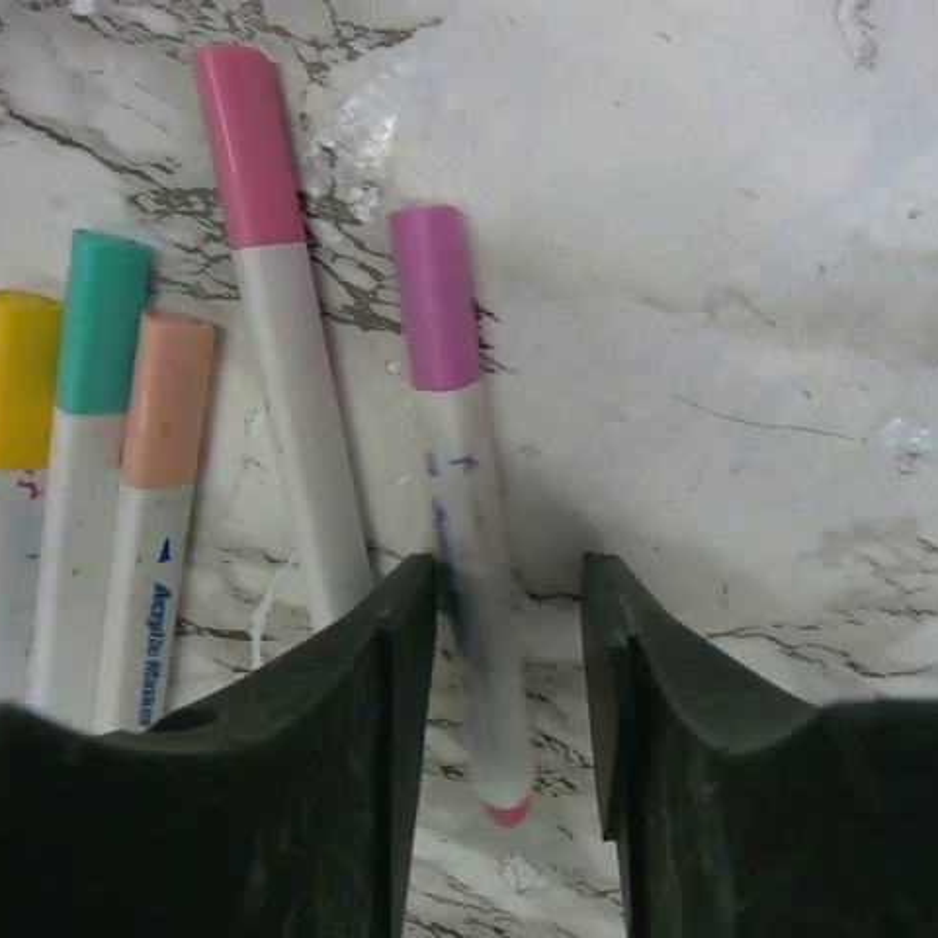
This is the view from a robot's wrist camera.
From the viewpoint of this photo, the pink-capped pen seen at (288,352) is 5.2 inches away.
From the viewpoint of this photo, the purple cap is 5.1 inches away.
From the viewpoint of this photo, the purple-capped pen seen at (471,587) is 5.8 inches away.
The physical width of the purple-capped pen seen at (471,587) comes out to 0.5 inches.
